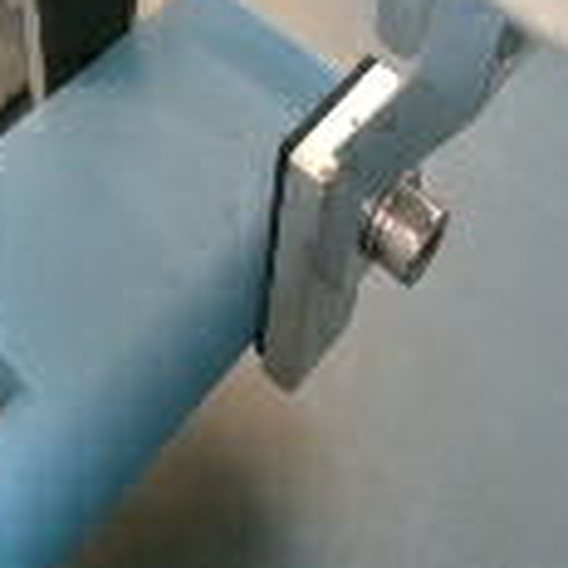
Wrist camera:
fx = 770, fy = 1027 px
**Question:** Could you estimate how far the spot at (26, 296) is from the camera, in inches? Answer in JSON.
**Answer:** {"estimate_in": 4.7}

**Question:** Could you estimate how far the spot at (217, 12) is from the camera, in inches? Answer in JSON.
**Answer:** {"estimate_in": 6.3}

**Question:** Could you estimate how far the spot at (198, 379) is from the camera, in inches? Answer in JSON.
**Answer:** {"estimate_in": 4.9}

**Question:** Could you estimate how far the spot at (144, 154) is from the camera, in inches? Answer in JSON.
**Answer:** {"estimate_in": 5.4}

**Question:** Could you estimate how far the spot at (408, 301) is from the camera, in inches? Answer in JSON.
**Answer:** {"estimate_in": 8.1}

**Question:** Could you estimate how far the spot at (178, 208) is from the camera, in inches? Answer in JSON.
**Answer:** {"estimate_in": 5.2}

